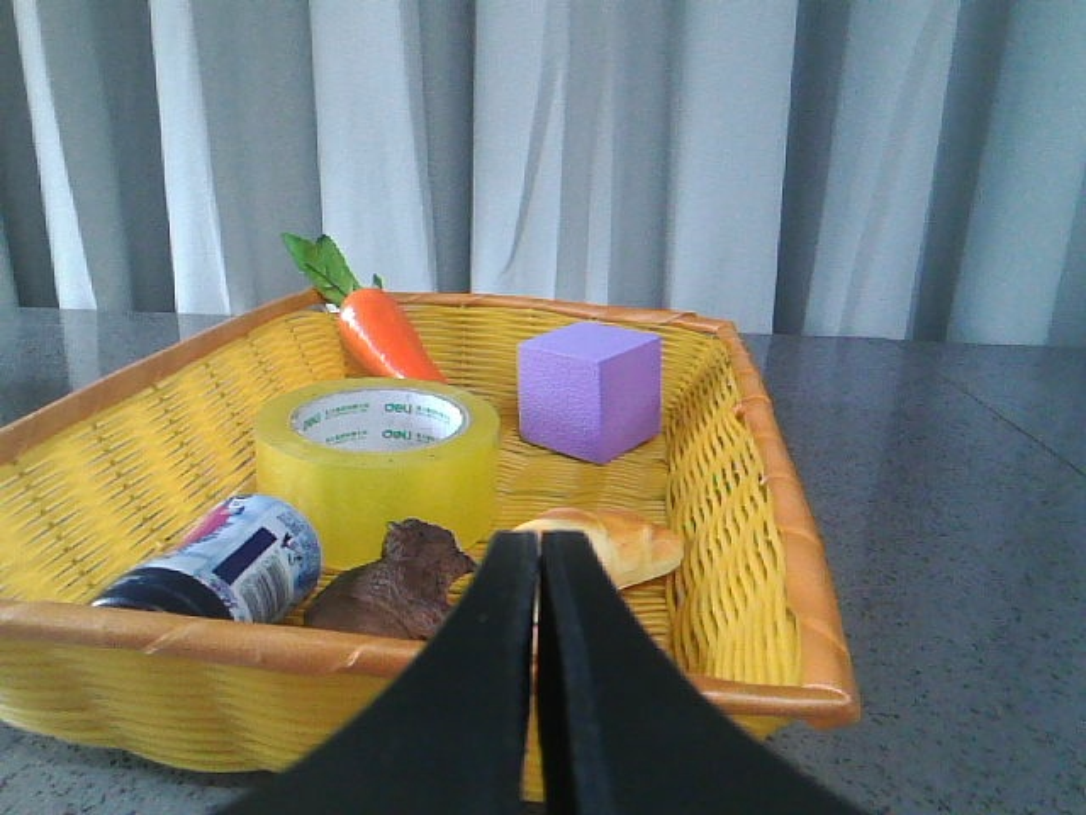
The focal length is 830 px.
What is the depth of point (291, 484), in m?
0.34
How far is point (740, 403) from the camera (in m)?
0.41
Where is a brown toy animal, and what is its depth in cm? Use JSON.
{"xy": [394, 595], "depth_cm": 28.4}
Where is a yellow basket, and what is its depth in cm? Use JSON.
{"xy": [111, 471], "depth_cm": 34.4}
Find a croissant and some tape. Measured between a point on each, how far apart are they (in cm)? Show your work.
Croissant: pixel (638, 550), depth ≈ 33.5 cm
Tape: pixel (363, 454), depth ≈ 34.2 cm
Offset across the image ≈ 11.8 cm
Depth offset = 34.2 - 33.5 = 0.7 cm
Total distance = √(offset across the image² + depth offset²) = √(11.8² + 0.7²) = 11.8 cm
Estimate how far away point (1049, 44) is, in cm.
68.8
